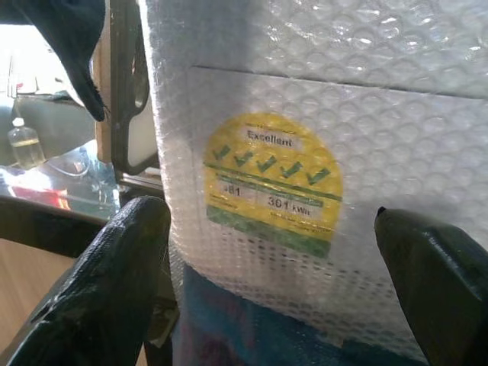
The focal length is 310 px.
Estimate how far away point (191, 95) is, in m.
0.161
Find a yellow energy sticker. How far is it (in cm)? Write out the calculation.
Location: (271, 179)
Edge pixels: (205, 154), (341, 199)
Span in the image = sqrt((341 - 205)**2 + (199 - 154)**2) = 143 px
True span ~ 8.0 cm
Depth = focal length * true span / span in the image = 310 * 8.0 / 143 = 17.3 cm
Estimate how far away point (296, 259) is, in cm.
19.6
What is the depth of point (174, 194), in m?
0.218
